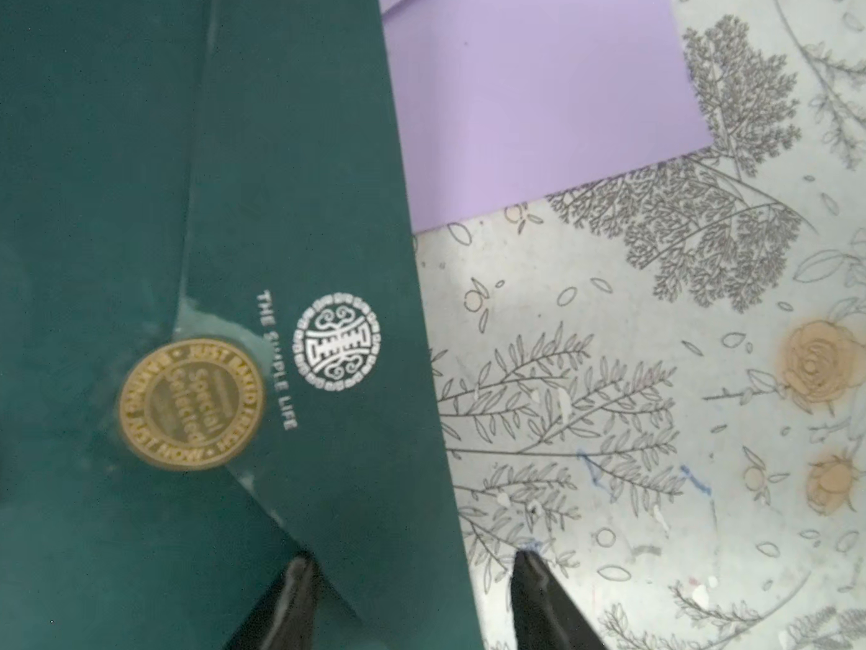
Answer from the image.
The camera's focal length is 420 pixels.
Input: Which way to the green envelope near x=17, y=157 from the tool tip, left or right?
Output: Left.
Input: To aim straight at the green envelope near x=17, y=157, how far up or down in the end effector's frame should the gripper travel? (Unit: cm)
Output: Just 8 cm up.
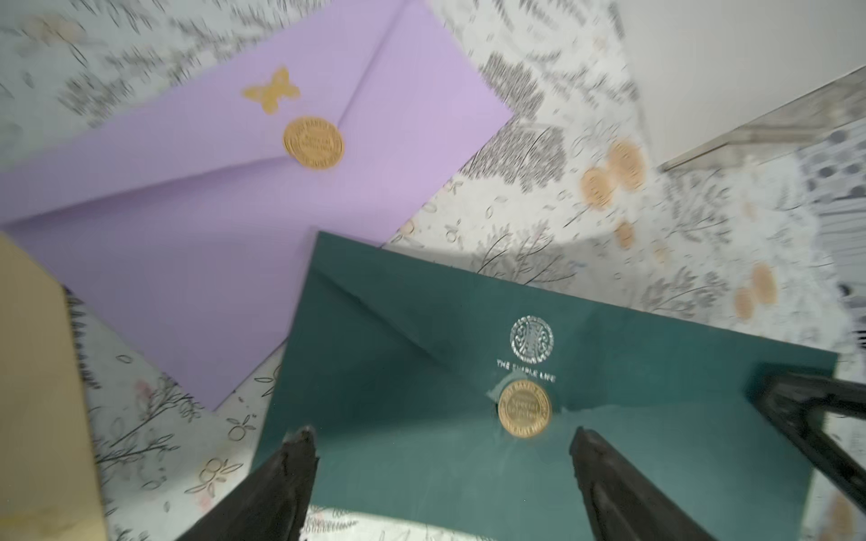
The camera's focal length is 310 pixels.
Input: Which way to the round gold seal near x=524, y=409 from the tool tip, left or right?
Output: Right.
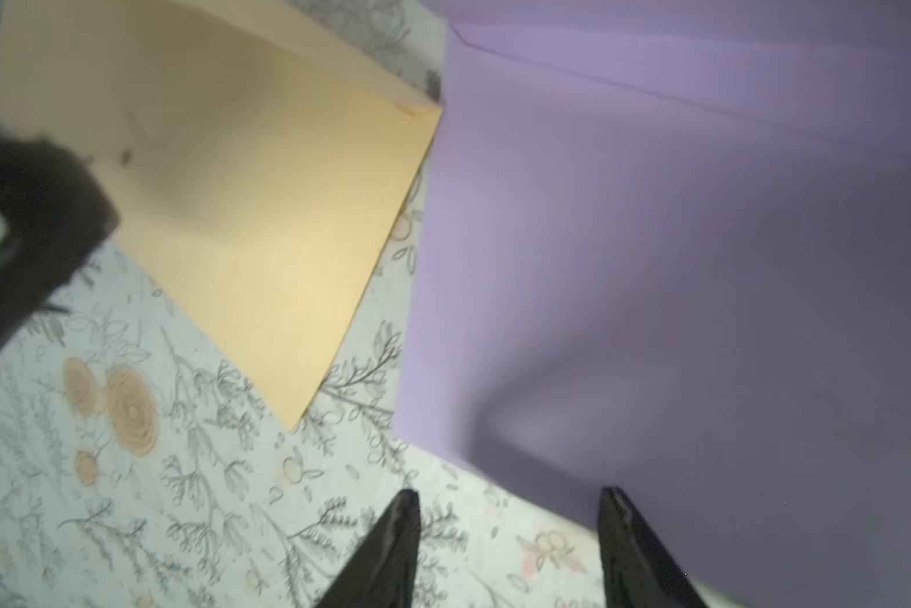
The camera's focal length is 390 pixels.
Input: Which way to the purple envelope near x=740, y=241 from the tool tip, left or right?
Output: Right.
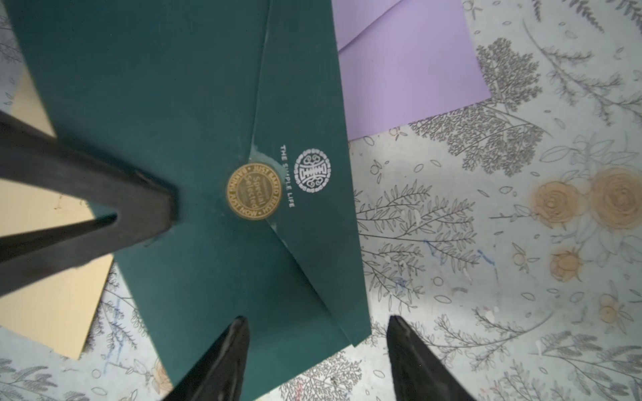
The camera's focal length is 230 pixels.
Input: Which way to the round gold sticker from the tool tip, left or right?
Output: Left.
